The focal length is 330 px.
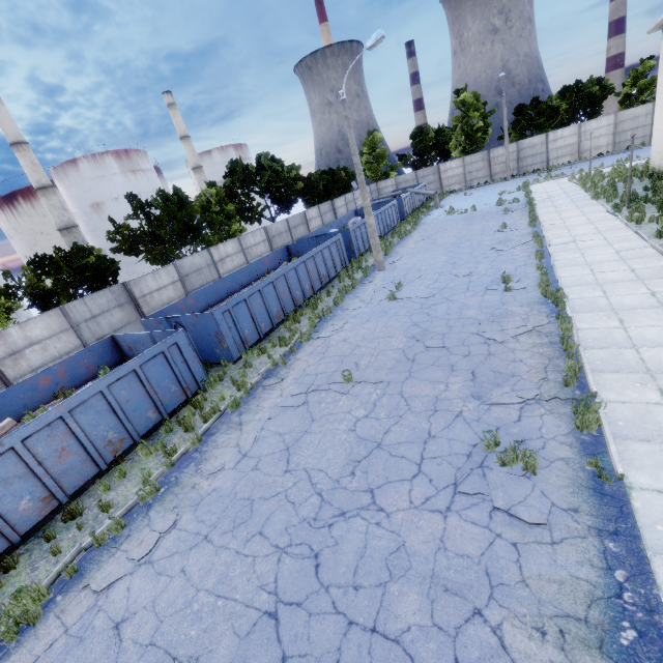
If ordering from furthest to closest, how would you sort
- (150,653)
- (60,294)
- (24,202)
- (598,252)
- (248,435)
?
(24,202) → (60,294) → (598,252) → (248,435) → (150,653)

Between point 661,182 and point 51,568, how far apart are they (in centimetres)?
2973

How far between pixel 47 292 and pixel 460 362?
1870 centimetres

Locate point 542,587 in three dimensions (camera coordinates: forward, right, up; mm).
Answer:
(4141, 2633, -3203)

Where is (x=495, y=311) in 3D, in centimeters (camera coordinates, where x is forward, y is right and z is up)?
(1094, 542, 67)

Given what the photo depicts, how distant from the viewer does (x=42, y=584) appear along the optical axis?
6.06 m

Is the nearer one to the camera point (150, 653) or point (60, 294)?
point (150, 653)

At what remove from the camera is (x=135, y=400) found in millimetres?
9438

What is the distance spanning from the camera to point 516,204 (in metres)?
25.2

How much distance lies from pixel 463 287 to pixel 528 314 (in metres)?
3.63

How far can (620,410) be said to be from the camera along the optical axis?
6.15m

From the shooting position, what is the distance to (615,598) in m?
3.87

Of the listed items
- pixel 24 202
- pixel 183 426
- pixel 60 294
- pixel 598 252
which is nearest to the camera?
pixel 183 426

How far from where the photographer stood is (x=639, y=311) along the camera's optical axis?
8.74 metres

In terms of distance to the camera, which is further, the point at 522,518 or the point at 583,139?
the point at 583,139

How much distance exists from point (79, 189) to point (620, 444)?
193ft

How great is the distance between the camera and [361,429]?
764 centimetres

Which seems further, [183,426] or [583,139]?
[583,139]

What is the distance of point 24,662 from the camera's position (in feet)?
16.6

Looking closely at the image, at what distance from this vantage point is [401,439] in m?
7.01

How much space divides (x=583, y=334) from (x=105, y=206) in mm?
55437

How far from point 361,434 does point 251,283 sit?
47.5 ft

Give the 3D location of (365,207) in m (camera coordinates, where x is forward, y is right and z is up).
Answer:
(17.67, 1.79, 6.60)
